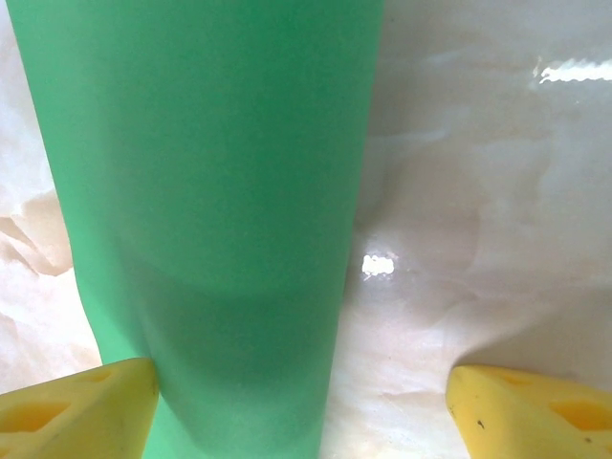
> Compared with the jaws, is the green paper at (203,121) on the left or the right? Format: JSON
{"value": "left"}
